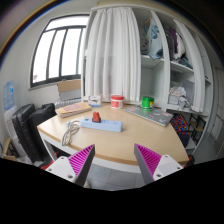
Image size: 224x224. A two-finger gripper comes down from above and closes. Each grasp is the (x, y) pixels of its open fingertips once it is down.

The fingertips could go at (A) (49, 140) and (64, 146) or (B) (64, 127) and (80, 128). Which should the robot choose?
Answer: B

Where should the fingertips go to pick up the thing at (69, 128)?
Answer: [[62, 133], [77, 132]]

